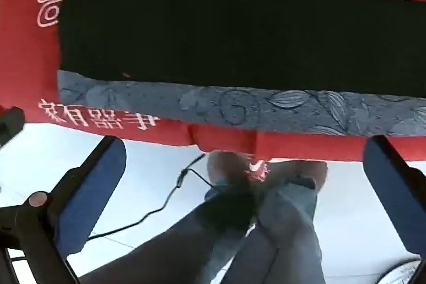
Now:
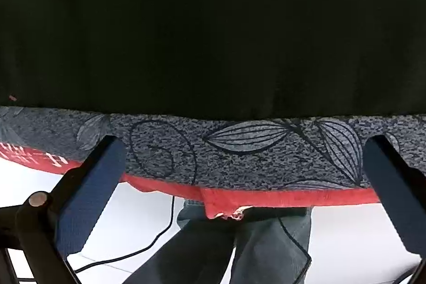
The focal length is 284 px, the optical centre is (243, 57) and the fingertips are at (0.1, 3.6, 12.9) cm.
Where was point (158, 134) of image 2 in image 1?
[239, 98]
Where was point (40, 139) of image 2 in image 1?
[146, 103]
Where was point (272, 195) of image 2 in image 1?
[297, 137]
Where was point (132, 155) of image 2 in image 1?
[219, 112]
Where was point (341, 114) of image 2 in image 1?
[338, 89]
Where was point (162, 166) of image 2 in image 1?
[238, 117]
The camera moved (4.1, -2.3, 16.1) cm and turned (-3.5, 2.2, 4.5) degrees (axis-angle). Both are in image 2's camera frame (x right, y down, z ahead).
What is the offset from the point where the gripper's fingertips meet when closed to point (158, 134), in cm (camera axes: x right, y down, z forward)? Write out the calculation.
Same point in image 1: (239, 98)
Lens distortion: small
Corrected for the turn = (239, 98) rotated by (3.5, -2.2, -4.5) degrees = (231, 81)
Shift in x = 231 - 158 = 73 px
Pixels from centre = 231 - 243 = -12 px
Depth = (focal length * move right - pixels from centre * move ahead) / shift = (284 * 4.1 - (-12) * 16.1) / 73 = (1164.4 - (-193.2)) / 73 = 1357.6 / 73 = 18.6 cm
Right of the camera: about -5.9 cm
Down from the camera: about 5.3 cm
From the fingertips = (right, down, depth) - fingertips = (-5.9, 5.3, 18.6) - (0.1, 3.6, 12.9) = (-6.0, 1.7, 5.7) cm
Would the fingertips close on that exact spot? no
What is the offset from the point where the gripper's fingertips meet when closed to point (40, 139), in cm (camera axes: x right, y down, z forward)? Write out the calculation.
Same point in image 1: (146, 103)
Lens distortion: too large to triangulate
Depth: about 19.5 cm
Right of the camera: about -18.0 cm
Down from the camera: about 7.2 cm
From the fingertips = (right, down, depth) - fingertips = (-18.0, 7.2, 19.5) - (0.1, 3.6, 12.9) = (-18.1, 3.6, 6.6) cm
Would the fingertips close on that exact spot? no
